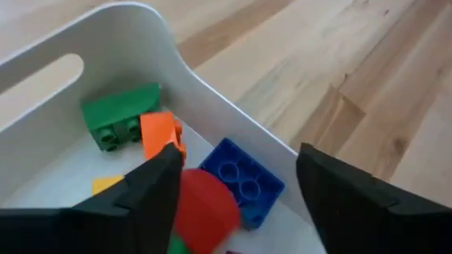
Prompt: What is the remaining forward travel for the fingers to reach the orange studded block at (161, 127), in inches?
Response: 1.4 inches

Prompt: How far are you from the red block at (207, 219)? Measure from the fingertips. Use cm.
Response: 3.7 centimetres

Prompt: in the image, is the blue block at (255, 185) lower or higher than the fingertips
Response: lower

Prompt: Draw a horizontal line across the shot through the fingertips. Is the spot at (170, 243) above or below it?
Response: below

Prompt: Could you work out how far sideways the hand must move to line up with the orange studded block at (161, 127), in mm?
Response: 40 millimetres to the left

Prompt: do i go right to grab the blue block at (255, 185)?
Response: yes

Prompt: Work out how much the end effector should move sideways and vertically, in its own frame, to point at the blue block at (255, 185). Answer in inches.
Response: 0.5 inches to the right, then 1.4 inches down

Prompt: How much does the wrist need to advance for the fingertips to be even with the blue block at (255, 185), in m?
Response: 0.031 metres

